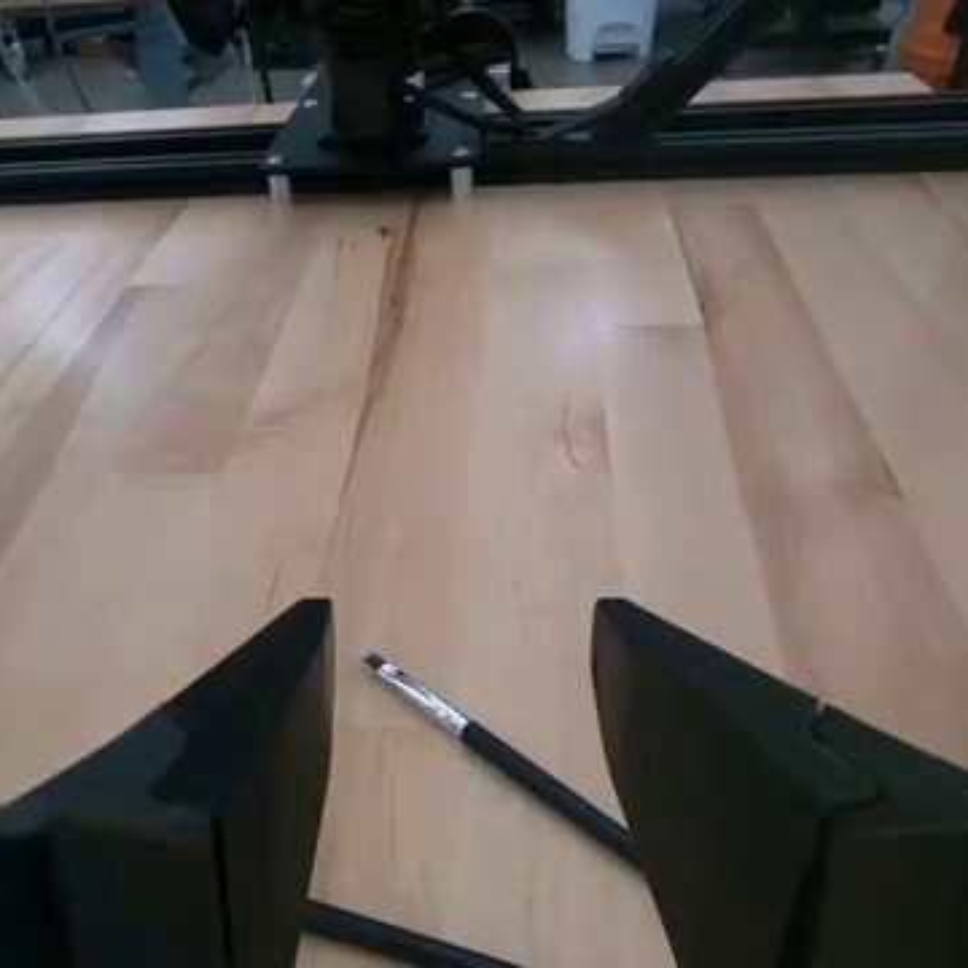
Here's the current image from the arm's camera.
To be aimed dead at the silver ferrule, I should move in my camera view down.
With respect to the fingers, the dark pencil-like stick @ x=485, y=743 is located on the right.
The left-right offset of the silver ferrule with respect to the end effector is 1 cm to the left.
The distance between the lens and the dark pencil-like stick @ x=485, y=743 is 22 cm.
